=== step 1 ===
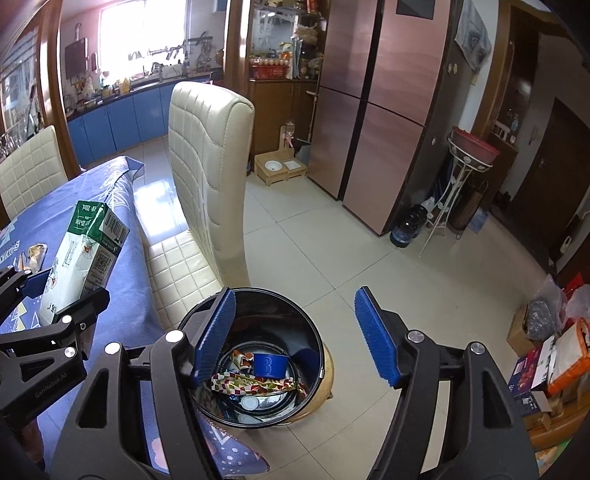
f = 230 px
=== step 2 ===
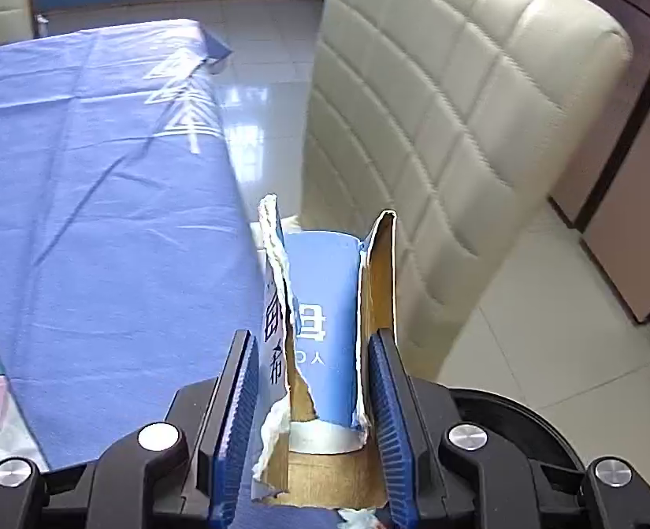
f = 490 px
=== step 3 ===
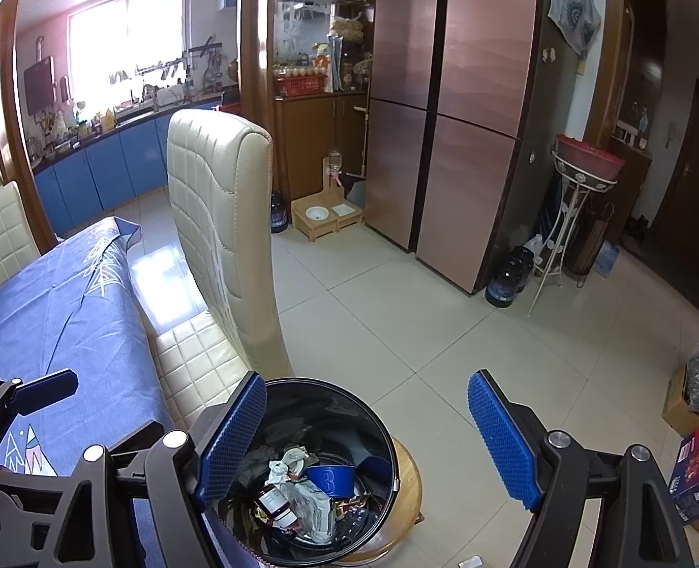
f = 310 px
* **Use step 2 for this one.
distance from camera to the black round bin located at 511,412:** 0.352 meters
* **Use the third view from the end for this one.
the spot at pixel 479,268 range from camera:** 1.354 meters
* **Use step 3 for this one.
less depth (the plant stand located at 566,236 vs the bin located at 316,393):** the bin
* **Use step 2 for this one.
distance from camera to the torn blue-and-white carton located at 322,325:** 0.115 meters
